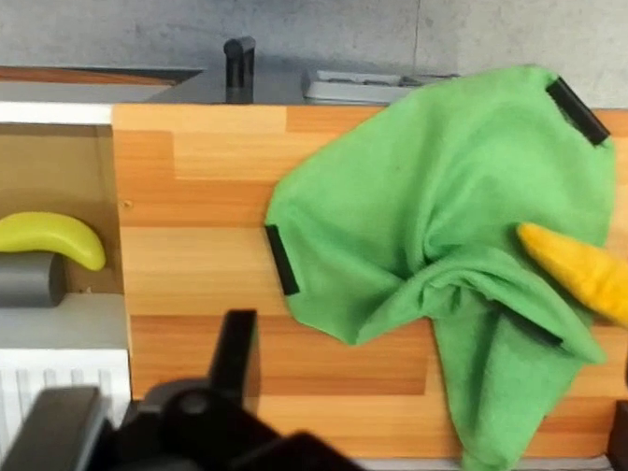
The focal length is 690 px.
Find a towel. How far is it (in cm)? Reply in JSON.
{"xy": [369, 209], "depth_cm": 39.6}
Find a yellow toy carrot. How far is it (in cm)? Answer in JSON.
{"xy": [588, 273], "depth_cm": 38.3}
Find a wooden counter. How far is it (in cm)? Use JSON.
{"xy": [201, 199], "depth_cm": 42.9}
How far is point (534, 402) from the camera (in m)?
0.40
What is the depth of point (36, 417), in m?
0.11
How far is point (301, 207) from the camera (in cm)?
40.0
